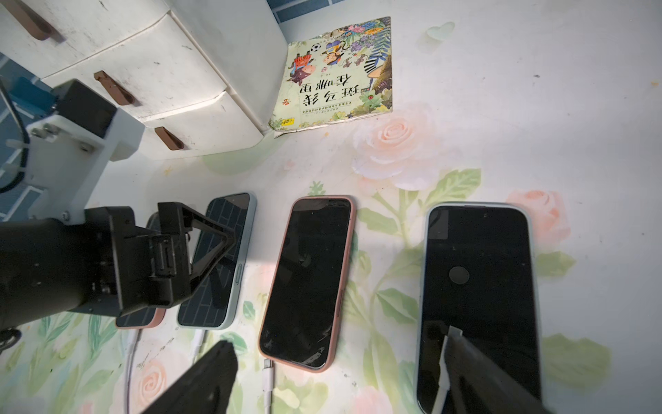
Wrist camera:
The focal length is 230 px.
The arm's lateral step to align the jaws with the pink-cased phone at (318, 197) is 1.9 cm to the left.
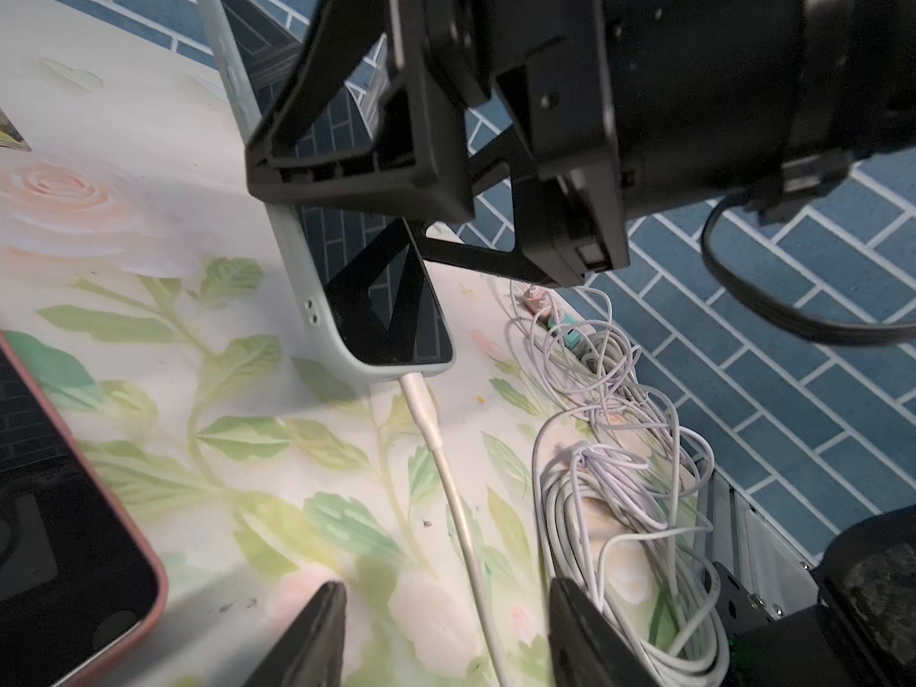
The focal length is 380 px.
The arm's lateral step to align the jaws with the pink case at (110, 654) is 8.8 cm to the left.
